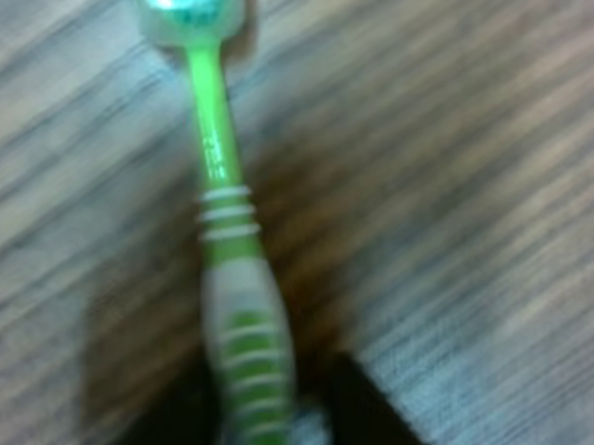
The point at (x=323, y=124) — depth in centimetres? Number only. 9.2
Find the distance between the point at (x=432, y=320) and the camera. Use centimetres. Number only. 10.0
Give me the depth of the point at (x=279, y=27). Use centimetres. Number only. 8.9
